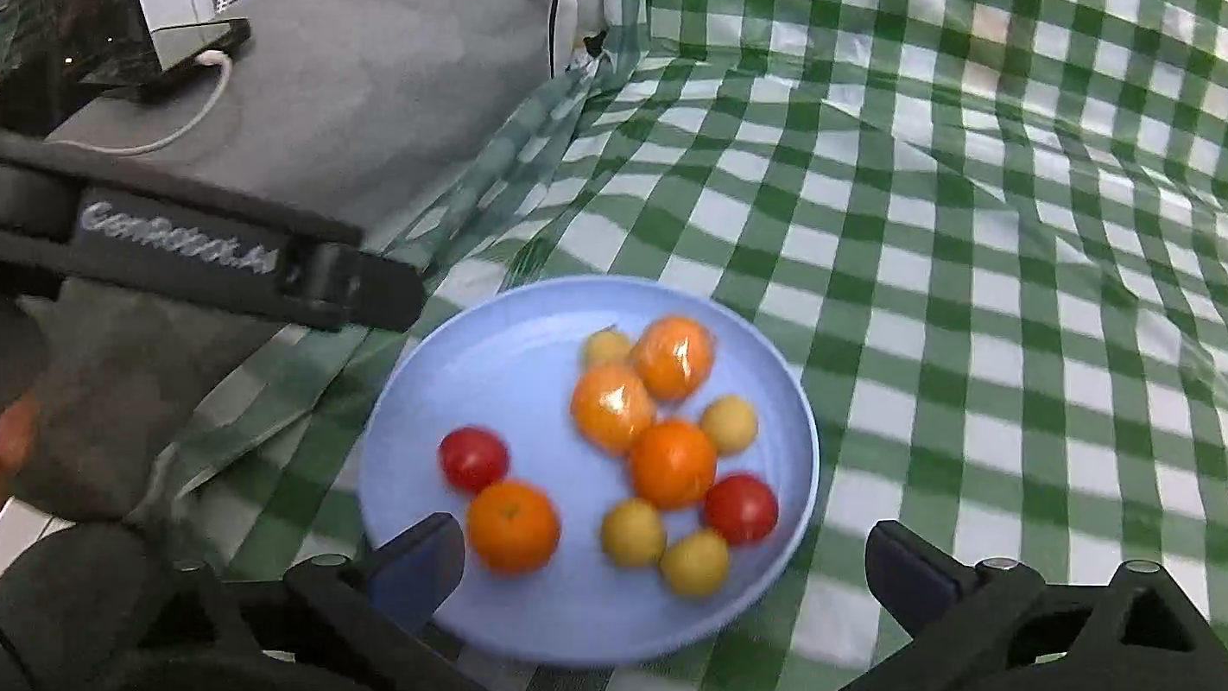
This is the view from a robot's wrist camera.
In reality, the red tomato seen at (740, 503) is three centimetres wide.
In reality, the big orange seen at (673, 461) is four centimetres wide.
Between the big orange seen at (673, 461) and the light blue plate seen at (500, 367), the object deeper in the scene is the light blue plate.
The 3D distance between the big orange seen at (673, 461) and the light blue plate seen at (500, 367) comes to eleven centimetres.
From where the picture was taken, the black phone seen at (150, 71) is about twenty-four centimetres away.
